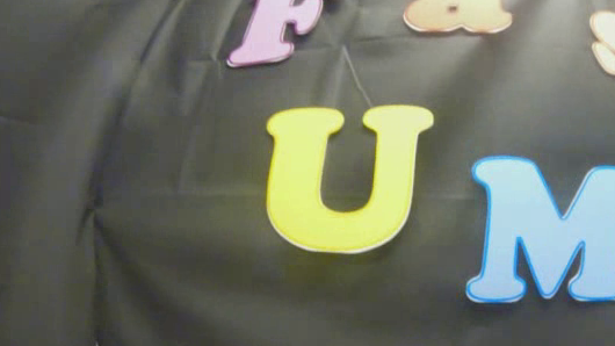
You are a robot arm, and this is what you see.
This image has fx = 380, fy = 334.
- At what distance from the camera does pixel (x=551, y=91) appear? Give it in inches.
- 25.5 inches
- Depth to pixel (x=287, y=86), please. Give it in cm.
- 84.9 centimeters
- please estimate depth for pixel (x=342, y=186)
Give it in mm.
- 758 millimeters
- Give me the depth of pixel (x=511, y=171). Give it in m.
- 0.645 meters
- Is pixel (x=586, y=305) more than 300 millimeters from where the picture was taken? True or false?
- true
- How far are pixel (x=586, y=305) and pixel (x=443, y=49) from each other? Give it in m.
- 0.692 meters
